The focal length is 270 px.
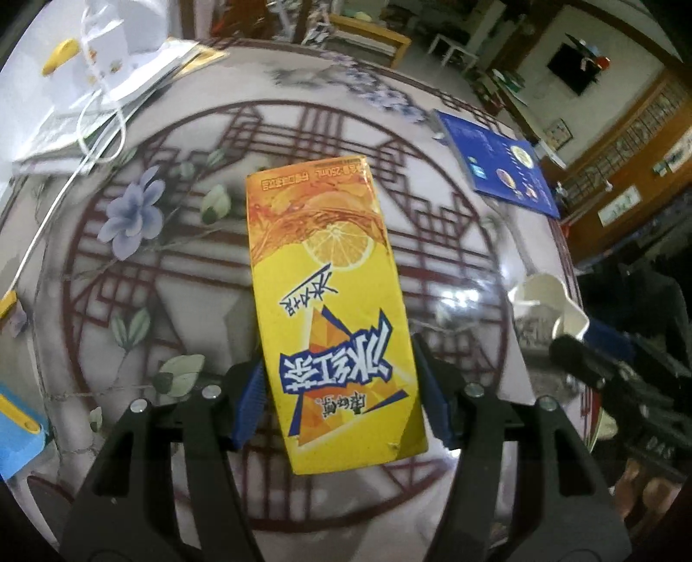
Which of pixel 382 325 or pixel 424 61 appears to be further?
pixel 424 61

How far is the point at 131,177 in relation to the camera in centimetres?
18.0

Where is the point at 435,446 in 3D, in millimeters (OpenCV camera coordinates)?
(72, 138, 167)

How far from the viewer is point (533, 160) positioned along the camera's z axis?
0.409 m

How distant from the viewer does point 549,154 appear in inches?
66.90

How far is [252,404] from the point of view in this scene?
0.079 m

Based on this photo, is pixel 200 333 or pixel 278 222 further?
pixel 200 333

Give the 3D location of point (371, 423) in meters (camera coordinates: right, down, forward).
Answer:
(0.010, 0.056, 0.086)

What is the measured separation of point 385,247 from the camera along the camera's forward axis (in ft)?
0.331

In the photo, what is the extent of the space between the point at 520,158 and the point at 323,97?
38.1 cm

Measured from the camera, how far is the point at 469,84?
110.29 inches

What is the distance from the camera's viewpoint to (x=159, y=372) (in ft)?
0.446

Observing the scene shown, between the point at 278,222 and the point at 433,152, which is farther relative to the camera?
the point at 433,152

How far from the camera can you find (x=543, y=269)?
0.295 metres

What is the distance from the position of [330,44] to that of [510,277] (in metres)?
1.880

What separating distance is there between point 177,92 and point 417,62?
3.502m

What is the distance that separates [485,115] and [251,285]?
59.5 centimetres

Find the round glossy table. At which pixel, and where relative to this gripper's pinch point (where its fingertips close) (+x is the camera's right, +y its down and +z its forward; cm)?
(129,303), offset (-15.4, -1.1, 1.5)

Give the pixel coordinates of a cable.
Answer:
(123, 128)
